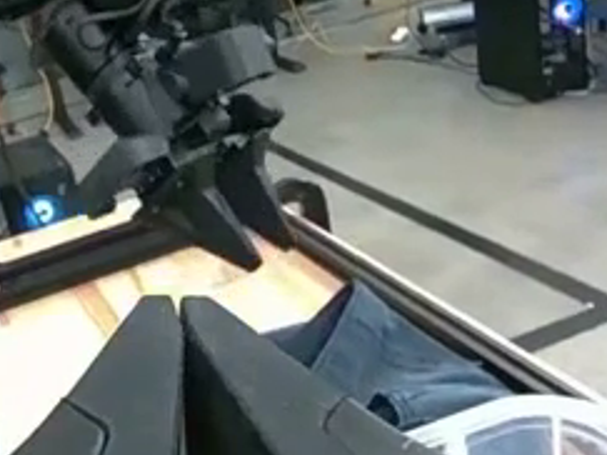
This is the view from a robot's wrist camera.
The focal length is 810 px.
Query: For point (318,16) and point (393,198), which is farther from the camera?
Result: point (318,16)
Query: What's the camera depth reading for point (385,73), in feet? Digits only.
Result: 15
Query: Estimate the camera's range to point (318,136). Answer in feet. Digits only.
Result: 13
